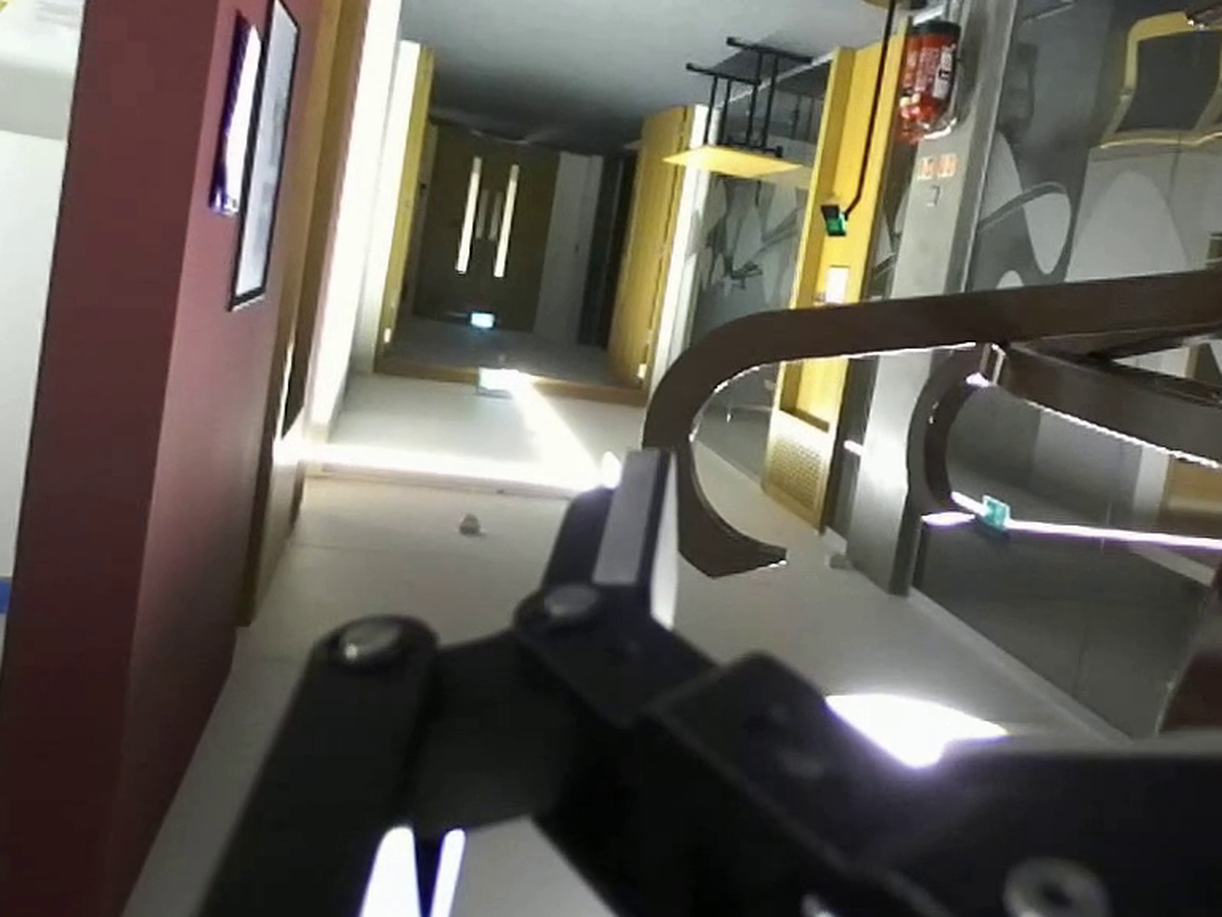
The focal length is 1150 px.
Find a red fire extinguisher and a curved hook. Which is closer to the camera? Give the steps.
Red fire extinguisher: at (933, 39), depth ≈ 578.4 cm
Curved hook: at (1136, 314), depth ≈ 39.7 cm
Compare the depths: 39.7 < 578.4
Answer: curved hook
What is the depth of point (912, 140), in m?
5.917
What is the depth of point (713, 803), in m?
0.088
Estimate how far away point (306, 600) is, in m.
4.337
